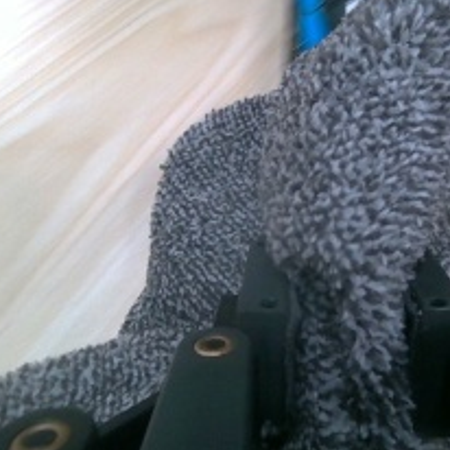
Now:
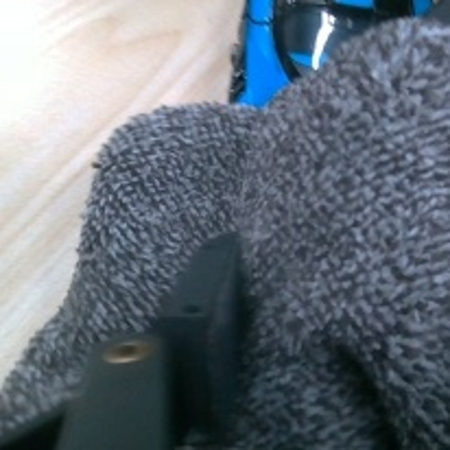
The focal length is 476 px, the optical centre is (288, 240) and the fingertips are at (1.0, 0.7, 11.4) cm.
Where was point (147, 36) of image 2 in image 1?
[209, 25]
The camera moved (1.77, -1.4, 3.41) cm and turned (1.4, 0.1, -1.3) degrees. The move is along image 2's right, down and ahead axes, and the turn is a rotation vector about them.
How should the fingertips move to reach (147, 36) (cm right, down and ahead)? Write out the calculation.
Same point in image 1: (209, 25)
Lens distortion: small
With the camera's turn undone = (209, 25) rotated by (-1.4, -0.1, 1.3) degrees = (214, 37)
Shift in x = 214 − 147 = 67 px
Pixels from centre = 214 − 288 = -74 px
Depth = (focal length × move right − pixels from centre × move ahead) / shift = (476 × 1.77 − (-74) × 3.41) / 67 = (842.52 − (-252.34)) / 67 = 1094.86 / 67 = 16.3 cm
Right of the camera = (x − centre x) × depth / focal length = (147 − 288) × 16.3 / 476 = -4.8 cm
Down from the camera = (y − centre y) × depth / focal length = (36 − 240) × 16.3 / 476 = -7.0 cm
From the fingertips = (right, down, depth) − fingertips = (-4.8, -7.0, 16.3) − (1.0, 0.7, 11.4) = (-5.8, -7.7, 4.9) cm
Between the fingers? no
